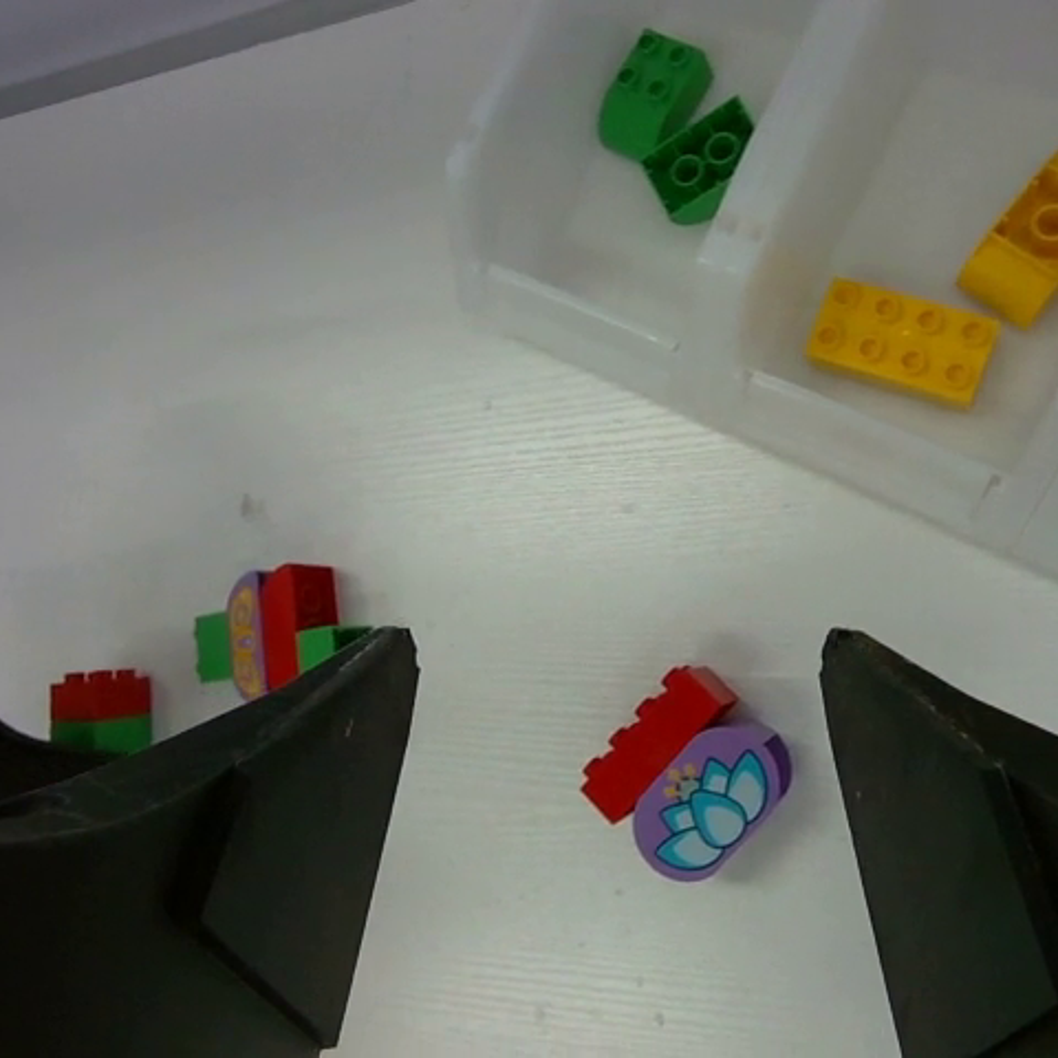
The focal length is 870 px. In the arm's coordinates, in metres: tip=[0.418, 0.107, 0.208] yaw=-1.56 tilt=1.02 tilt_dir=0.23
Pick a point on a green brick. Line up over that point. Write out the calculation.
Green brick: at (657, 89)
Where the gripper would land: (793, 640)
Gap right in the picture ~ -0.046 m
Gap up in the picture ~ 0.228 m
Picture right, in the arm's axes = (cos(yaw), sin(yaw)) = (cos(-1.56), sin(-1.56)) = (0.011, -1.000)
Picture up, in the arm's axes = (-sin(yaw), cos(yaw)) = (1.000, 0.011)
Move = gap right * picture right + gap up * picture up = -0.046 * (0.011, -1.000) + 0.228 * (1.000, 0.011) = (0.227, 0.049) m
Target = tip + move = (0.418, 0.107) + (0.227, 0.049) = (0.645, 0.156) m
Length of the move = sqrt(0.227**2 + 0.049**2) = 0.232 m
Lined up before moving (within 0.02 m)? 0.232 >= 0.02, so no
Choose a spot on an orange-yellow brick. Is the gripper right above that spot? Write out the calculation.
Orange-yellow brick: at (922, 347)
Where the gripper would land: (793, 640)
Gap right in the picture ~ 0.053 m
Gap up in the picture ~ 0.105 m
Picture right, in the arm's axes = (cos(yaw), sin(yaw)) = (cos(-1.56), sin(-1.56)) = (0.011, -1.000)
Picture up, in the arm's axes = (-sin(yaw), cos(yaw)) = (1.000, 0.011)
Move = gap right * picture right + gap up * picture up = 0.053 * (0.011, -1.000) + 0.105 * (1.000, 0.011) = (0.106, -0.052) m
Target = tip + move = (0.418, 0.107) + (0.106, -0.052) = (0.524, 0.055) m
Length of the move = sqrt(0.106**2 + (-0.052)**2) = 0.118 m
Lined up (within 0.02 m)? 0.118 >= 0.02, so no
